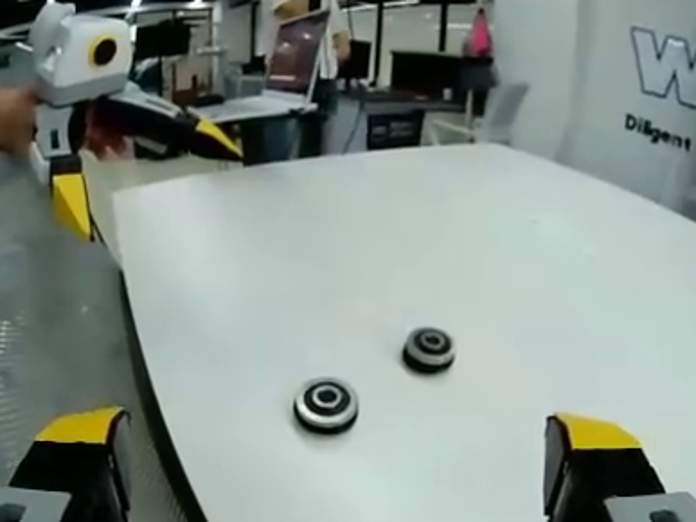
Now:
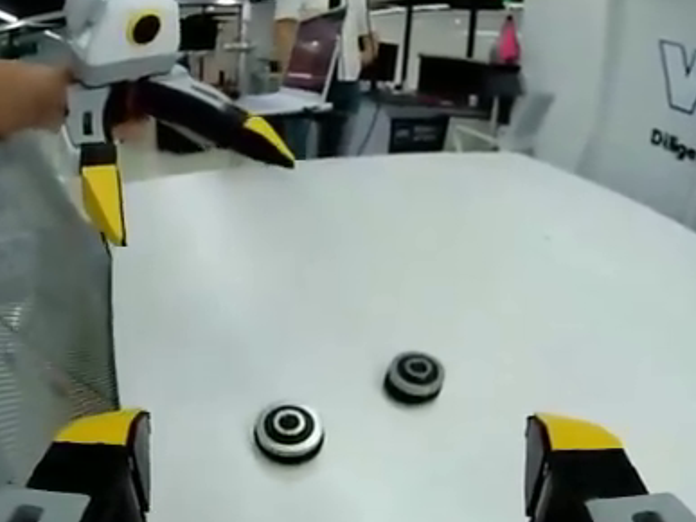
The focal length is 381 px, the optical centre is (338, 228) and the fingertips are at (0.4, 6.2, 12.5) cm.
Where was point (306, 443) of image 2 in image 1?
[343, 415]
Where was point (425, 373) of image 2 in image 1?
[439, 345]
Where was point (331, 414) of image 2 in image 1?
[361, 386]
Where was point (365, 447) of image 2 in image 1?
[393, 416]
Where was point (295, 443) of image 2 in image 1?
[333, 415]
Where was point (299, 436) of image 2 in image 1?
[336, 408]
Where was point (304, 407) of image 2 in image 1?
[339, 382]
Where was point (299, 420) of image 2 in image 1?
[335, 394]
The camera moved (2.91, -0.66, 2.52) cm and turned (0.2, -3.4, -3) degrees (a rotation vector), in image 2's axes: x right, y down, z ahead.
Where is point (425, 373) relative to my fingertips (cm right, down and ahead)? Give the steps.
Same point in image 1: (439, 345)
Lens distortion: small
Without the rotation = (439, 345) rotated by (-0.2, 3.4, 3) degrees = (457, 354)
Disparity in x = 457 - 425 = 32 px
Pixels from centre = 457 - 338 = 119 px
Depth = (focal length * move right - pixels from centre * move ahead) / disparity = (381 * 2.91 - 119 * 2.52) / 32 = (1108.71 - 299.88) / 32 = 808.83 / 32 = 25.3 cm
Right of the camera: about 6.2 cm
Down from the camera: about 10.3 cm
From the fingertips = (right, down, depth) - fingertips = (6.2, 10.3, 25.3) - (0.4, 6.2, 12.5) = (5.8, 4.1, 12.8) cm
Would the fingertips close on that exact spot? no
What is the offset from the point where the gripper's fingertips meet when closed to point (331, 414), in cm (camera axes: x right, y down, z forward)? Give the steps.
Same point in image 1: (361, 386)
Lens distortion: large, but it mostly cancels out here
Without the rotation = (361, 386) rotated by (-0.2, 3.4, 3) degrees = (375, 390)
Disparity in x = 375 - 331 = 44 px
Pixels from centre = 375 - 338 = 37 px
Depth = (focal length * move right - pixels from centre * move ahead) / disparity = (381 * 2.91 - 37 * 2.52) / 44 = (1108.71 - 93.24) / 44 = 1015.47 / 44 = 23.1 cm
Right of the camera: about -0.5 cm
Down from the camera: about 12.3 cm
From the fingertips = (right, down, depth) - fingertips = (-0.5, 12.3, 23.1) - (0.4, 6.2, 12.5) = (-0.9, 6.1, 10.6) cm
Would the fingertips close on that exact spot? no
